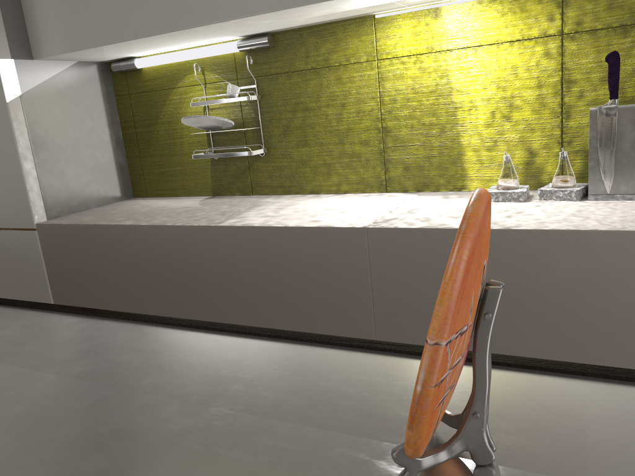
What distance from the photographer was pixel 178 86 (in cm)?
205

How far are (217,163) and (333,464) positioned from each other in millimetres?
1757

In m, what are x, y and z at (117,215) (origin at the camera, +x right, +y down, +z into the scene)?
(-0.69, -0.08, 1.88)

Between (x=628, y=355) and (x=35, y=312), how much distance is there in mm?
1117

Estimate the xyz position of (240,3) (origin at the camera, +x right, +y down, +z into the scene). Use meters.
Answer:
(-0.21, -0.63, 1.48)

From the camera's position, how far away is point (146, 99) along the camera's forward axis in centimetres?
214

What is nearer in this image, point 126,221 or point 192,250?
point 192,250

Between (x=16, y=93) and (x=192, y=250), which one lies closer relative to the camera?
(x=192, y=250)

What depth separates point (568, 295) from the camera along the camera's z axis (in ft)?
3.81

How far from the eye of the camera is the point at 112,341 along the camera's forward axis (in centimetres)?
67

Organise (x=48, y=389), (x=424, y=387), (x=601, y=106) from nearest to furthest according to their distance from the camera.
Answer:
1. (x=424, y=387)
2. (x=48, y=389)
3. (x=601, y=106)

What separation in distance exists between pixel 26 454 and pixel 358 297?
1002mm

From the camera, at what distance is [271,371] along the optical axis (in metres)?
0.55

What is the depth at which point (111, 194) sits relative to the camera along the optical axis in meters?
2.20

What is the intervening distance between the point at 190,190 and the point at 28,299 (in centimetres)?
71

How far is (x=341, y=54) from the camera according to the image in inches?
68.3

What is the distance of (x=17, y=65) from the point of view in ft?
6.02

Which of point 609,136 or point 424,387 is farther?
point 609,136

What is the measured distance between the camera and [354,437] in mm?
431

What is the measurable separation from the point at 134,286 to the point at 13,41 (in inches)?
35.9

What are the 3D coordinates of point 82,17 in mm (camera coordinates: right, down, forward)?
(-744, -697, 1739)

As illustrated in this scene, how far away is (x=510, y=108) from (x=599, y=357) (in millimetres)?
730

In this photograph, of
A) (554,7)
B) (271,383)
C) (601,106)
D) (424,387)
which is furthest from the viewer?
(554,7)
